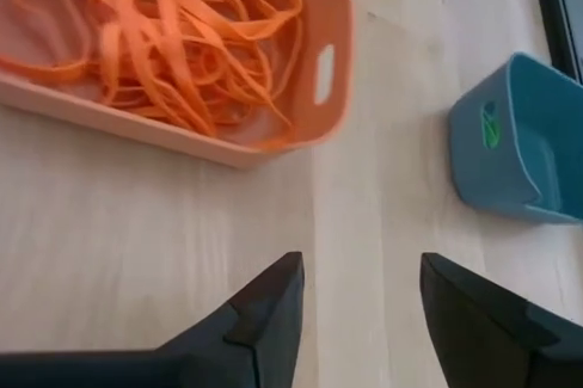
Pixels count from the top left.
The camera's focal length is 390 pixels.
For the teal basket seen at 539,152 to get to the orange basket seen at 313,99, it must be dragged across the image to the left.
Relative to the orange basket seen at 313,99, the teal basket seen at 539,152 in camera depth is farther.
